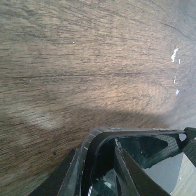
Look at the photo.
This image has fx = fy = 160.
In the gripper frame, what is the left/right and up/down move toward the phone case at <103, 134>, in centimetres?
=> 0.4 cm to the right, 1.2 cm up
distance from camera to the phone case at <103, 134>, in centimetres?
=> 9.5 cm
